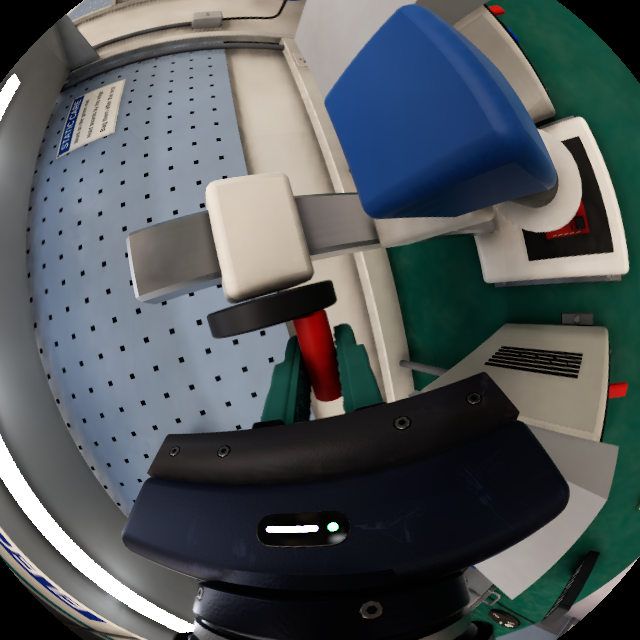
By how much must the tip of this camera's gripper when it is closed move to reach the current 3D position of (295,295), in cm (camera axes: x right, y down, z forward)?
(-1.3, -2.6, -4.2)

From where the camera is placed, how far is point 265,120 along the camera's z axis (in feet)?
1.331

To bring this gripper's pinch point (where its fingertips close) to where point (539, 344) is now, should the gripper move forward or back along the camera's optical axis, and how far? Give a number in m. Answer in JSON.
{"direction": "forward", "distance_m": 0.035}

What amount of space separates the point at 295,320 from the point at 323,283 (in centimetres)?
2.4

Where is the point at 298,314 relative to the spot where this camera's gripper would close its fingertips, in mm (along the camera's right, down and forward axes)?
(-11, -17, -41)

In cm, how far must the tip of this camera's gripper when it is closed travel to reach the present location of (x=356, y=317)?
36.1

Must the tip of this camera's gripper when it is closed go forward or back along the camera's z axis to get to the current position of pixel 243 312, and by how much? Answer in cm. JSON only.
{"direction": "back", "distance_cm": 4.6}

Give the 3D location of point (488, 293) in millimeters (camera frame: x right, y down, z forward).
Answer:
(260, -41, 305)

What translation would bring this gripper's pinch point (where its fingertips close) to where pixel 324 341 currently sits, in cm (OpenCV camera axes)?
(0.1, -0.4, -3.3)

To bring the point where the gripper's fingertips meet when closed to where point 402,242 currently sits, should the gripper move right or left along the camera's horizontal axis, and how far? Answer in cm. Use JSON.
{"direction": "right", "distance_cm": 5.0}

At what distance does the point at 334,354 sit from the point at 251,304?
4.9 centimetres

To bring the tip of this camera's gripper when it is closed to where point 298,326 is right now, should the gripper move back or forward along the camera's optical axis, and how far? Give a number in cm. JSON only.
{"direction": "back", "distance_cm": 3.3}

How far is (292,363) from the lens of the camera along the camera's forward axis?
4.66 inches

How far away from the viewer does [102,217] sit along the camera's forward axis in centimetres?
27.5

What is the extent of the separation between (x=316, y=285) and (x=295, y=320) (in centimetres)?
2.0

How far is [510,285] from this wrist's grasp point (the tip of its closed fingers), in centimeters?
29.9

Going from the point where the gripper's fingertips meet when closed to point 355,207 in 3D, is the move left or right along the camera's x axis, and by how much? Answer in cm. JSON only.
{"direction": "right", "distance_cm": 2.2}

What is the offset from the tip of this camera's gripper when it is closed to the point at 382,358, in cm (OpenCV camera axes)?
(13.4, 6.9, 35.1)

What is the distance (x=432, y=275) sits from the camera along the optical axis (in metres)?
0.400

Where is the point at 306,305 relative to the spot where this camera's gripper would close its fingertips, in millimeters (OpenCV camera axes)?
(-8, -22, -39)
